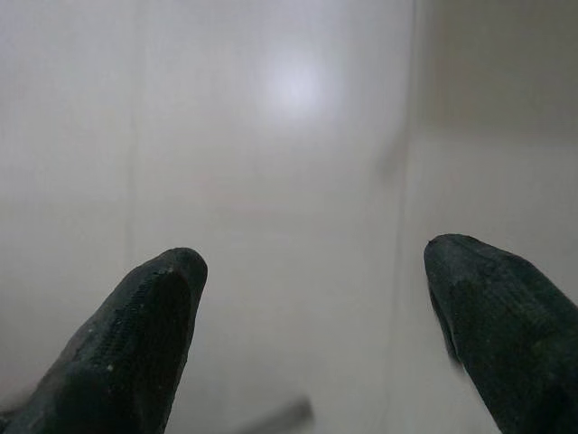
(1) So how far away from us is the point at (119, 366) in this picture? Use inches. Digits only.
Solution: 2.4
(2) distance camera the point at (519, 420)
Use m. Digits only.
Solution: 0.064
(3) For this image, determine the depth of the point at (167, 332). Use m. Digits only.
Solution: 0.075
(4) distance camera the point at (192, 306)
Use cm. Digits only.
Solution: 9.1
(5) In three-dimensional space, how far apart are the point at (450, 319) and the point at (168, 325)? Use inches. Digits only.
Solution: 2.5
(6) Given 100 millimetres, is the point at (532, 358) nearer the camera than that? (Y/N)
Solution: Y.
